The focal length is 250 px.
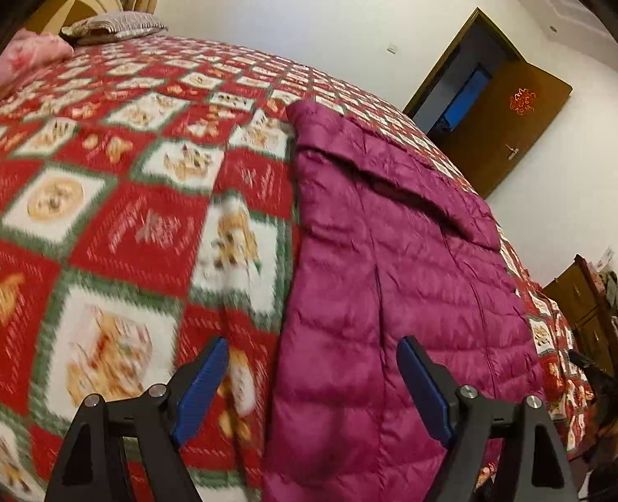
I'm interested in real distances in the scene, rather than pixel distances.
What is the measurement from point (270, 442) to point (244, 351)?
0.166ft

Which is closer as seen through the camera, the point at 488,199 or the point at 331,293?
the point at 331,293

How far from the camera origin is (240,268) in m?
0.154

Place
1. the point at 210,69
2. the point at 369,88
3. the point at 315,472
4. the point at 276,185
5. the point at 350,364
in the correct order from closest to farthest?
the point at 315,472 → the point at 350,364 → the point at 276,185 → the point at 210,69 → the point at 369,88

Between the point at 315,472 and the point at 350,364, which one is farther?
the point at 350,364

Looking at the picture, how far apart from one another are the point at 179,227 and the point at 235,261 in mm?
47

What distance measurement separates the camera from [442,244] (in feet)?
0.999

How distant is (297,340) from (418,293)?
0.133 metres

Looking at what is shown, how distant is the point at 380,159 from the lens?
34.6cm

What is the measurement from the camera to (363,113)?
0.651 meters

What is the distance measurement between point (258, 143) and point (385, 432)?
0.297 meters

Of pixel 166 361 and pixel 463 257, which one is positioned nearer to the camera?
pixel 166 361

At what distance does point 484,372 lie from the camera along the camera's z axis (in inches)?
8.01

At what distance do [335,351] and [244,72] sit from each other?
0.618m

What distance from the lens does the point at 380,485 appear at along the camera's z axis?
10.4 centimetres

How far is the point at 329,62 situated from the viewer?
165.2 centimetres

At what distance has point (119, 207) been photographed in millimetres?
139

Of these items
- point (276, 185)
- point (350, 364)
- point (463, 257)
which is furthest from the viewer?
point (463, 257)

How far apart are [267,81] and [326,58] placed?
5.375 feet

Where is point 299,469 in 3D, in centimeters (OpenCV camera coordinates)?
(-0.5, 11.2, 9.7)

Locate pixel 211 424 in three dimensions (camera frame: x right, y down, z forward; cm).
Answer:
(-4.8, 8.3, 9.7)

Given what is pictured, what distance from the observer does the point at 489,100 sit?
5.905 feet

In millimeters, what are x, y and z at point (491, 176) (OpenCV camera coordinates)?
(1645, -717, 1829)
